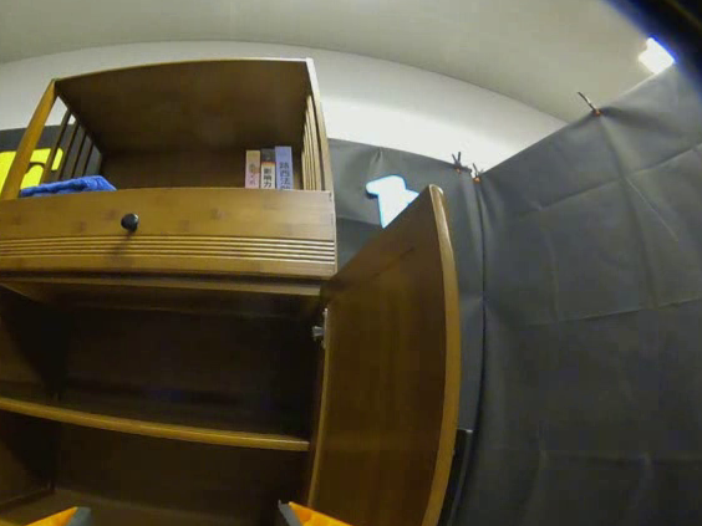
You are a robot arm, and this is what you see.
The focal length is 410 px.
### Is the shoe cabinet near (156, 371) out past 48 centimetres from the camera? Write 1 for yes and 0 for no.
1

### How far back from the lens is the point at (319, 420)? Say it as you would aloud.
Forty-five centimetres.

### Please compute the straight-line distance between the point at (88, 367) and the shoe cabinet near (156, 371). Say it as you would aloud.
Sixteen centimetres.

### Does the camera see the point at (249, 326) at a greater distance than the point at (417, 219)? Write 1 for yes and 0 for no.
1

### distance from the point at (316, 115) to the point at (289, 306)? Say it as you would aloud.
Forty centimetres.

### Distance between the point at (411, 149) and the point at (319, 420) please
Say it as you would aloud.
One hundred thirty-one centimetres.

